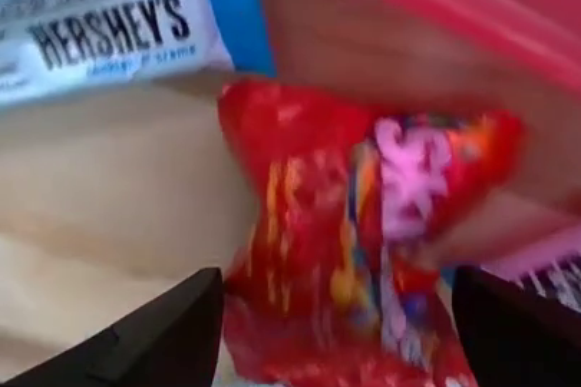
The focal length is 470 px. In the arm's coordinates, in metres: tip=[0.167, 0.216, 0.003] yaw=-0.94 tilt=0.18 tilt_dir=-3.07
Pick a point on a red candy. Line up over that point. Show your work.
Red candy: at (370, 235)
Going straight down, the gripper lands at: (345, 285)
Gap right in the picture ~ 0.004 m
Gap up in the picture ~ 0.018 m
Picture right, in the arm's axes = (cos(yaw), sin(yaw)) = (cos(-0.94), sin(-0.94)) = (0.590, -0.808)
Picture up, in the arm's axes = (-sin(yaw), cos(yaw)) = (0.808, 0.590)
Move = gap right * picture right + gap up * picture up = 0.004 * (0.590, -0.808) + 0.018 * (0.808, 0.590) = (0.017, 0.007) m
Goal = tip + move = (0.167, 0.216) + (0.017, 0.007) = (0.184, 0.223) m
Distance to move = sqrt(0.017**2 + 0.007**2) = 0.018 m
Lined up before moving (within 0.02 m)? 0.018 < 0.02, so yes
